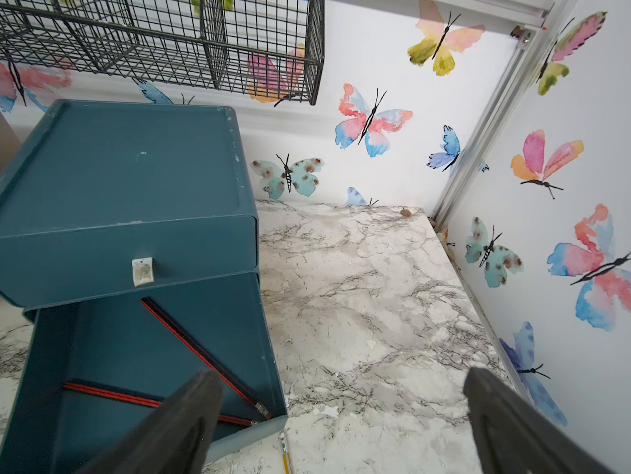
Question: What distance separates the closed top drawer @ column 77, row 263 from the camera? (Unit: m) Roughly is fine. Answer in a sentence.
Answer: The distance between the lens and the closed top drawer @ column 77, row 263 is 0.21 m.

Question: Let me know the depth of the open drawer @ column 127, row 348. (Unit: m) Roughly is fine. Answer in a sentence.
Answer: The open drawer @ column 127, row 348 sits 0.29 m from the camera.

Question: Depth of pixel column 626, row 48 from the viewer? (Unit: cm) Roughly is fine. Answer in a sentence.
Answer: Along the camera's viewing axis, pixel column 626, row 48 is 30 cm out.

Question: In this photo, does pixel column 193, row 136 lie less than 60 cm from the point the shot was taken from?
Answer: Yes

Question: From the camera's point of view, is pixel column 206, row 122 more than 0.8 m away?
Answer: No

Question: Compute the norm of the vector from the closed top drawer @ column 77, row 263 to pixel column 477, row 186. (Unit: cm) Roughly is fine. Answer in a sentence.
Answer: A string stretched from the closed top drawer @ column 77, row 263 to pixel column 477, row 186 would measure 64 cm.

